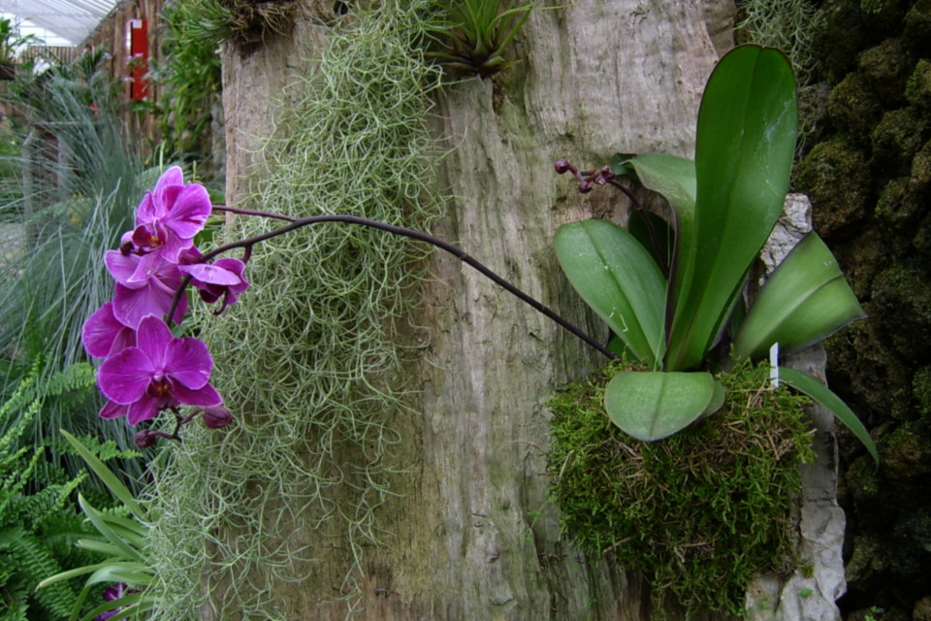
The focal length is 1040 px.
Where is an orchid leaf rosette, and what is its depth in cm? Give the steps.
Location: (707, 258)
Edge pixels: (672, 433), (751, 46)
Size in pixels = √((751 − 672)² + (433 − 46)²) = 395 px
Real size ≈ 31.0 cm
Depth = focal length × real size / size in pixels = 1040 × 31.0 / 395 = 81.6 cm
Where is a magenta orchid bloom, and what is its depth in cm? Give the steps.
Location: (157, 374)
Edge pixels: (99, 384), (212, 363)
Size in pixels = √((212 − 99)² + (384 − 363)²) = 115 px
Real size ≈ 8.4 cm
Depth = focal length × real size / size in pixels = 1040 × 8.4 / 115 = 76.0 cm
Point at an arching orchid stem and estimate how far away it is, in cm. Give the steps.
Location: (393, 231)
Edge pixels: (226, 208), (614, 355)
Size in pixels = √((614 − 226)² + (355 − 208)²) = 415 px
Real size ≈ 32.6 cm
Depth = focal length × real size / size in pixels = 1040 × 32.6 / 415 = 81.7 cm
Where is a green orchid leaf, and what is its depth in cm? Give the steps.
Location: (729, 194)
Edge pixels: (683, 369), (767, 49)
Size in pixels = √((767 − 683)² + (369 − 49)²) = 331 px
Real size ≈ 25.1 cm
Depth = focal length × real size / size in pixels = 1040 × 25.1 / 331 = 78.9 cm
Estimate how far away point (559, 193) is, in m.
0.933
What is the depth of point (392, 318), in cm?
90.5
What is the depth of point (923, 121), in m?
0.935
